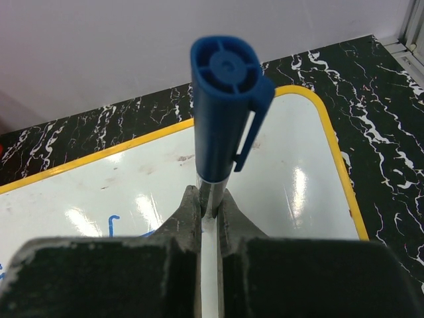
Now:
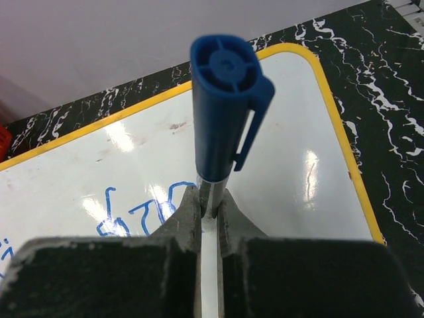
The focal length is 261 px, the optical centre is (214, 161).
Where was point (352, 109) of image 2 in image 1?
[345, 140]
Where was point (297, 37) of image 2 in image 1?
[293, 67]
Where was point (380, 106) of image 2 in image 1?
[372, 139]
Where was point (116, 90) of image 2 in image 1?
[114, 107]
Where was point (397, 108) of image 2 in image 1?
[388, 142]
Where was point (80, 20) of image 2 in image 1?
[83, 40]
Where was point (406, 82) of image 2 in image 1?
[396, 117]
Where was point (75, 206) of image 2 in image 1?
[77, 233]
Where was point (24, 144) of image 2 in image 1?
[15, 157]
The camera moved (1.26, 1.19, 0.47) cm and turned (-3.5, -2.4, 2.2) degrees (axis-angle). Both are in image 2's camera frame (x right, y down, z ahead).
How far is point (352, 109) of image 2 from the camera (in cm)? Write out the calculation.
Same point in image 1: (345, 140)
Lens distortion: small
Corrected for the turn = (345, 140) rotated by (3.5, 2.4, -2.2) degrees = (359, 118)
Disparity in y = 118 - 109 = 9 px, too small to triangulate
Depth: about 36.9 cm
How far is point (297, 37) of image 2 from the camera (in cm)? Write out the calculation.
Same point in image 1: (293, 67)
Lens distortion: small
Corrected for the turn = (293, 67) rotated by (3.5, 2.4, -2.2) degrees = (303, 44)
Disparity in y = 44 - 37 = 7 px, too small to triangulate
Depth: about 49.7 cm
